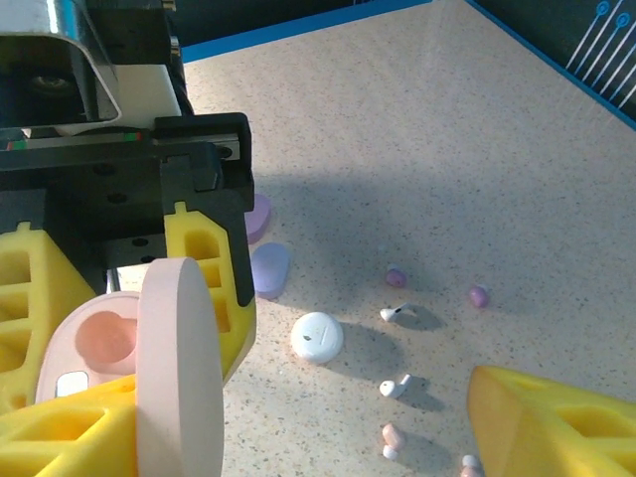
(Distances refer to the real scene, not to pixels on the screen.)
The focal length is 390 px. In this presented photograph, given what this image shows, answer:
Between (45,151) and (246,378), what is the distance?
0.288 metres

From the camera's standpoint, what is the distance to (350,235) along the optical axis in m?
0.454

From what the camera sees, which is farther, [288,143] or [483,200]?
[288,143]

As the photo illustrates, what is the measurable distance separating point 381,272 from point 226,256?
0.316 m

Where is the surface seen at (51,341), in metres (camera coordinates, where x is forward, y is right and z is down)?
(0.107, -0.075, 0.028)

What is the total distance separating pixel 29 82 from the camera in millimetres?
85

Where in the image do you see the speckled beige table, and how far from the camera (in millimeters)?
(476, 130), 547 millimeters

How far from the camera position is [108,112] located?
10.2 centimetres

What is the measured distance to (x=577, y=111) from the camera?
56.7 centimetres

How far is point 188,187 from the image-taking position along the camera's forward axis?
129mm

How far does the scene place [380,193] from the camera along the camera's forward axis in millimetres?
487

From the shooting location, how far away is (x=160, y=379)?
73 millimetres

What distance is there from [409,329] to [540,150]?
32.7 cm

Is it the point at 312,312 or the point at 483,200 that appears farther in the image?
the point at 483,200

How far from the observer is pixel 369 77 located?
620 mm

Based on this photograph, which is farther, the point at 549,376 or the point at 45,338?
the point at 549,376

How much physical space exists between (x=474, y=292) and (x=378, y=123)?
284 mm

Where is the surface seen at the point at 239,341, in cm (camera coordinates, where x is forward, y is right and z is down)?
(12.2, -2.5, 3.1)
